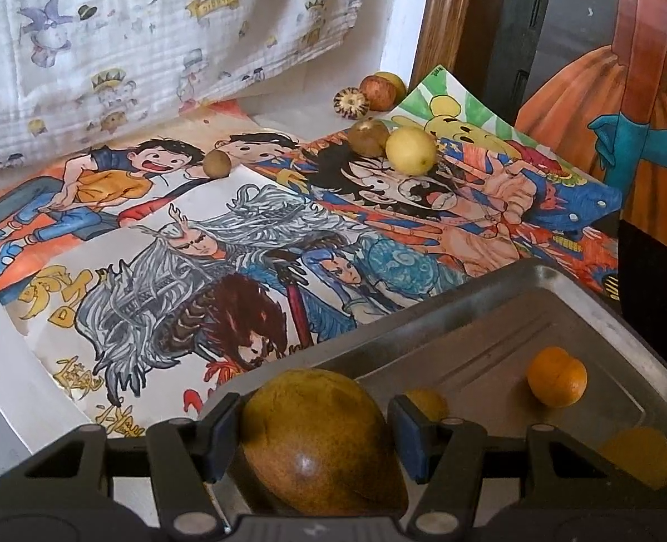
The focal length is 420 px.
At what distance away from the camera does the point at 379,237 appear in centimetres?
32.3

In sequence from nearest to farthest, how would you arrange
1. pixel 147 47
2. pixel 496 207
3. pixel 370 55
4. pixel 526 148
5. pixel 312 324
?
pixel 312 324 < pixel 147 47 < pixel 496 207 < pixel 526 148 < pixel 370 55

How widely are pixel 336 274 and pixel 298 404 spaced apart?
151 millimetres

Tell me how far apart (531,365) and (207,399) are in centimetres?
17.5

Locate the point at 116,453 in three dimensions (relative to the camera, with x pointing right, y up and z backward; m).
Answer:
(-0.052, -0.043, -0.082)

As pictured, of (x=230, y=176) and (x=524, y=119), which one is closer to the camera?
(x=230, y=176)

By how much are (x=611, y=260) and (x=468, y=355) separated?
255mm

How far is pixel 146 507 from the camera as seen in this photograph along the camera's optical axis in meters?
0.130

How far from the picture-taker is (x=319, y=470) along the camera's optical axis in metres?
0.112

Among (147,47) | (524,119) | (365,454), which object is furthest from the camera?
(524,119)

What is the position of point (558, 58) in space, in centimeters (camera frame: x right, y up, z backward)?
(47.3, 45.5, -69.4)

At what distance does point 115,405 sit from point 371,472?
0.385ft

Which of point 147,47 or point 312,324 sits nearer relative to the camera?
point 312,324

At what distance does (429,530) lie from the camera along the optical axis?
0.057 m

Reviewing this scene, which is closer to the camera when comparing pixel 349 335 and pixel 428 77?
pixel 349 335

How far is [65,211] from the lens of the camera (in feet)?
0.935

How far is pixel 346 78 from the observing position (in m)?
0.660

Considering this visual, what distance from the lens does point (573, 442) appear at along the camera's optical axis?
8.1cm

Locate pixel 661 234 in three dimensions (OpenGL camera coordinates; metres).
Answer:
(0.732, 0.099, -0.706)

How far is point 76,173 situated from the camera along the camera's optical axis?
33.7 cm

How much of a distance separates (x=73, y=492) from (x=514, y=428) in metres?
0.207

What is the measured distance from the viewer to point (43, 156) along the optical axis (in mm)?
303

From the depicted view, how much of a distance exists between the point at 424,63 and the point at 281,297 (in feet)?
2.021
